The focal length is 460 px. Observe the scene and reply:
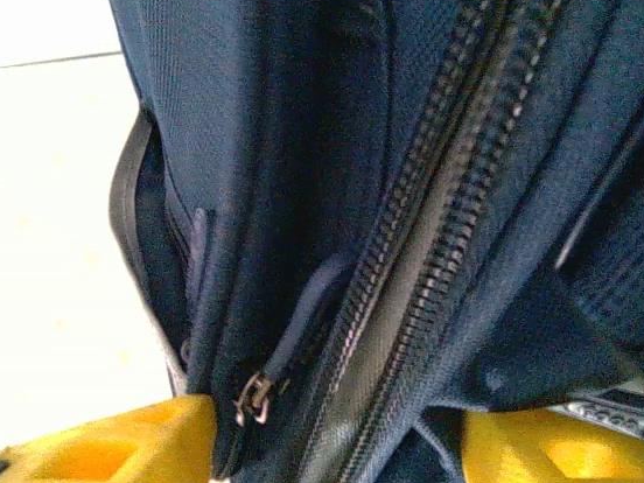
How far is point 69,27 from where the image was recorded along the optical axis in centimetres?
57.8

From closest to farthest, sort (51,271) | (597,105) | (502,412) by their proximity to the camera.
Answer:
(597,105)
(502,412)
(51,271)

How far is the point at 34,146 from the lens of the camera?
0.61 metres

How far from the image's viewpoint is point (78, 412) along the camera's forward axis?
0.60 meters

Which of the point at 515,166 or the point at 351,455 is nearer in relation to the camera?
the point at 515,166

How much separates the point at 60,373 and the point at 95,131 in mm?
331

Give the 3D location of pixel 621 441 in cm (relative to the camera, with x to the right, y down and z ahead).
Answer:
(4.5, 3.0, 6.7)

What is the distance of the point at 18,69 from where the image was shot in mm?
615

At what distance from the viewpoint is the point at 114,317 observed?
0.63 meters

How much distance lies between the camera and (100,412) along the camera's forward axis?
0.61 meters

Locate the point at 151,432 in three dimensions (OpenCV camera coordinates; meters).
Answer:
(-0.027, 0.030, 0.073)

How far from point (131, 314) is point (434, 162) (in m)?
0.65

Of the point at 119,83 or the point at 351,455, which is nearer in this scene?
the point at 351,455

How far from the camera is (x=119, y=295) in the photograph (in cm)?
63.5

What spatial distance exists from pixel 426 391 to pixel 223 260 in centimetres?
4.2

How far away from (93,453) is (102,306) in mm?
618

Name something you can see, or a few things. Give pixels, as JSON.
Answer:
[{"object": "small metal slider", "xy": [252, 398]}]

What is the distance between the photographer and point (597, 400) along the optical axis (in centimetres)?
6.6
